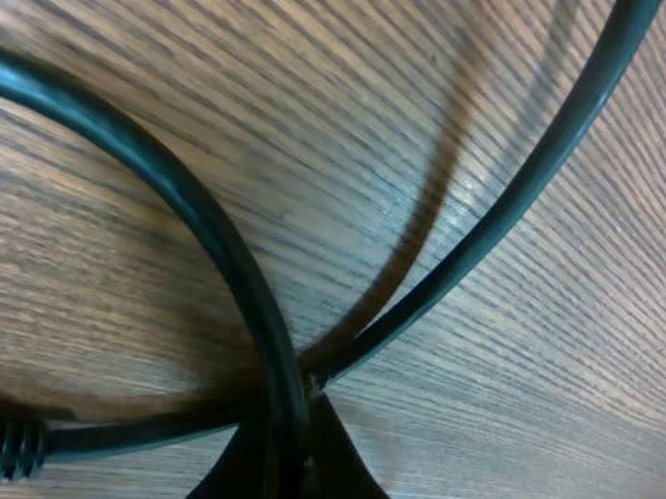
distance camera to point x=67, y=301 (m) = 0.071
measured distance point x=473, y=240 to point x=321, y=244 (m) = 0.034
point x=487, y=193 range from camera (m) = 0.104
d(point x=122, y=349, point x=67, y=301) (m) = 0.014
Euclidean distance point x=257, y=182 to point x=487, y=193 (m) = 0.055
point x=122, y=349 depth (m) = 0.080
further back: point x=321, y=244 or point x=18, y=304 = point x=321, y=244
